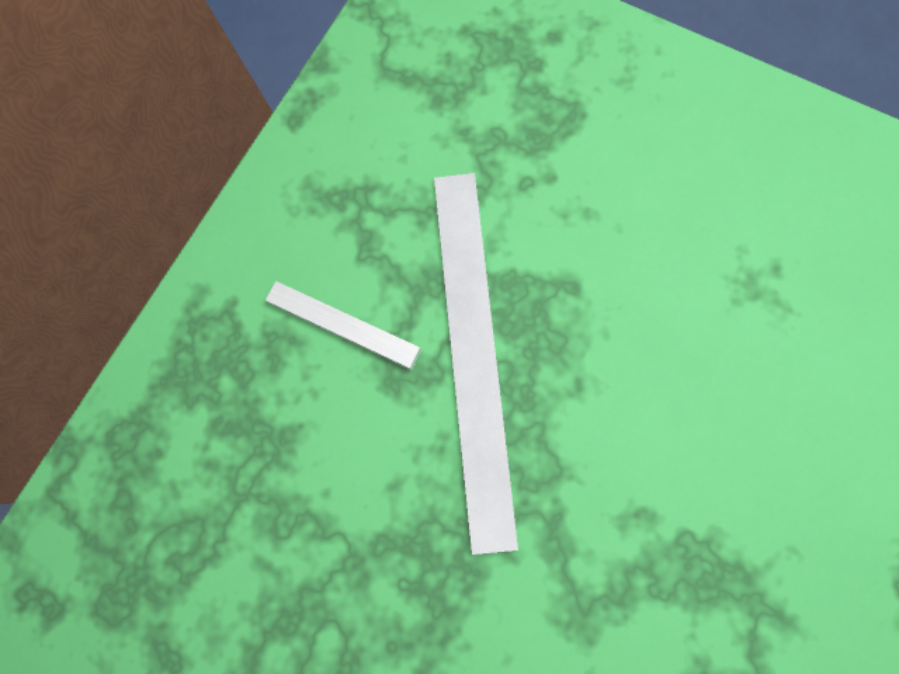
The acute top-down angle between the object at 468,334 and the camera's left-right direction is 84 deg.
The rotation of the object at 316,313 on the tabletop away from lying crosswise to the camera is 26 deg.
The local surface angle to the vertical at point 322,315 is 89 deg.
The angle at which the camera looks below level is 77 deg.
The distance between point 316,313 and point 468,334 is 88 mm.
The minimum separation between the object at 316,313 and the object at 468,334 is 17 mm.
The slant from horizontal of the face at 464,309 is 0 deg.
